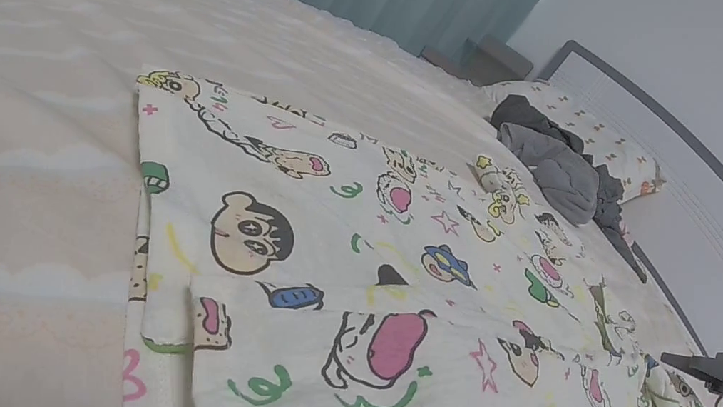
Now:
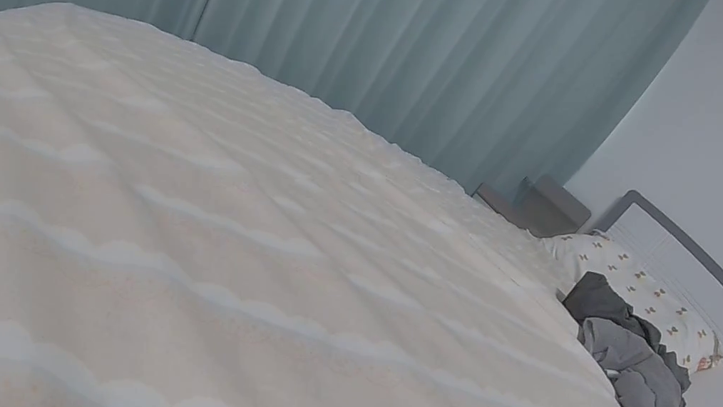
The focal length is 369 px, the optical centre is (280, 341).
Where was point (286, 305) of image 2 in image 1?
[218, 56]
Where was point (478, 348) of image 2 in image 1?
[369, 100]
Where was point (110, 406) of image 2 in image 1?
[130, 68]
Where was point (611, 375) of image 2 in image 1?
[530, 167]
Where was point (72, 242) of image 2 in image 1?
[95, 32]
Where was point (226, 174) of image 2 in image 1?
[175, 12]
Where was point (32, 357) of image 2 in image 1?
[91, 56]
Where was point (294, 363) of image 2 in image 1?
[223, 71]
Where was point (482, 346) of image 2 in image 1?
[373, 101]
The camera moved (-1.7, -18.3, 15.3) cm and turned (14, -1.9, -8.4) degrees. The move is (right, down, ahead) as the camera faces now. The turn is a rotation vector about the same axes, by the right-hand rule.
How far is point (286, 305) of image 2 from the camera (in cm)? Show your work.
In image 1: (218, 56)
Lens distortion: too large to triangulate
Estimated depth ≈ 21.3 cm
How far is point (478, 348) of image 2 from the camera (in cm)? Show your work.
In image 1: (369, 100)
Lens distortion: too large to triangulate
Estimated depth ≈ 31.2 cm
